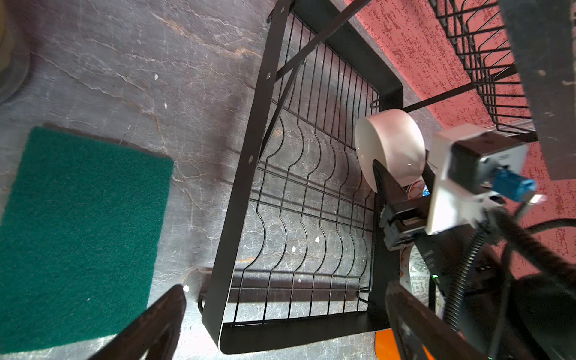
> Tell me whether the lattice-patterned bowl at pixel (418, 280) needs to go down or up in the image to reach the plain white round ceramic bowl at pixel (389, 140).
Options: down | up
up
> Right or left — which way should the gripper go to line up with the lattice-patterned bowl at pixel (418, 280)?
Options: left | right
right
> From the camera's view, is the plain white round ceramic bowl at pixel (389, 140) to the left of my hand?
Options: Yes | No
No
